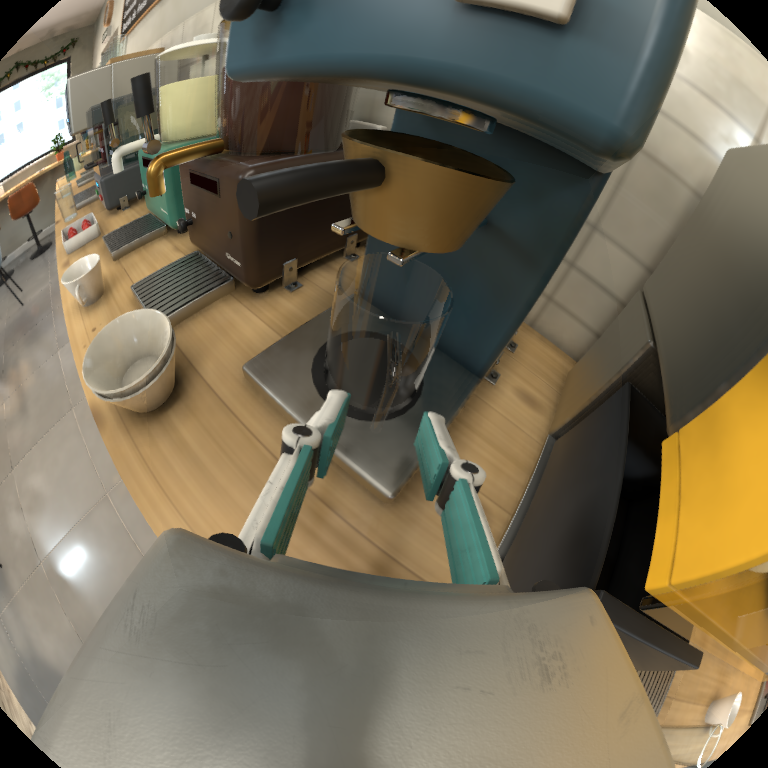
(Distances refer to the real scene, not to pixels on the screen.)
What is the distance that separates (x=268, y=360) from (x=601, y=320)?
0.512 m

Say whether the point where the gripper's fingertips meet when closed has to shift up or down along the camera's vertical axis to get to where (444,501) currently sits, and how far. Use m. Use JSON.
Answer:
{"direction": "down", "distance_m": 0.025}

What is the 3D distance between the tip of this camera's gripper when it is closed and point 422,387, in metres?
0.181

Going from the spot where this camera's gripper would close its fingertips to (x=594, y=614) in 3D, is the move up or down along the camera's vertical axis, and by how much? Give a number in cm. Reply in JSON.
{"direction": "down", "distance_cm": 2.1}

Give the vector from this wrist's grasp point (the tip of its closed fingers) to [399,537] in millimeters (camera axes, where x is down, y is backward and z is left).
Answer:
(120, -95, -16)

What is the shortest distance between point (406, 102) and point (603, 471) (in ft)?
0.953

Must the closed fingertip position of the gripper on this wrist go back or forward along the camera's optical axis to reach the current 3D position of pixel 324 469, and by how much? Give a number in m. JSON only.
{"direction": "back", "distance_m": 0.037}

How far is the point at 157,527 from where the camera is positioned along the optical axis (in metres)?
0.213

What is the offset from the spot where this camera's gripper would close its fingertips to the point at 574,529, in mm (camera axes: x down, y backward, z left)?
(83, -11, -146)

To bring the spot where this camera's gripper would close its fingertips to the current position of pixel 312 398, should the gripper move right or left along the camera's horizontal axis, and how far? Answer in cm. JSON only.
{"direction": "left", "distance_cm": 7.4}

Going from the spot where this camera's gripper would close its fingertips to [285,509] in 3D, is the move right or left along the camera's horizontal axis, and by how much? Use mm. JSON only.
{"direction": "left", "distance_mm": 28}

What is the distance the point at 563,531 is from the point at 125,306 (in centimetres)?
64.0

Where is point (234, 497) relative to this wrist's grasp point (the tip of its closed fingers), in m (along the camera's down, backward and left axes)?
(0.082, -0.084, 0.144)

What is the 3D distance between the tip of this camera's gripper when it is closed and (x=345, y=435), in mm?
129

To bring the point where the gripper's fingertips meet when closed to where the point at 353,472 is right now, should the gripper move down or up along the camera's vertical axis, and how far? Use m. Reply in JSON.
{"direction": "down", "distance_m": 0.056}

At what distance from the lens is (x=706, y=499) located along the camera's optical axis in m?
0.073

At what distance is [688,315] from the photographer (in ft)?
0.513

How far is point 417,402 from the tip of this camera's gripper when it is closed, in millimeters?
166

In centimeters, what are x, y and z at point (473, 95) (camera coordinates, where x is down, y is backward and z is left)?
(-9.3, -6.3, -2.9)

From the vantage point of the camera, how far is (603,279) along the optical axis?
0.372m
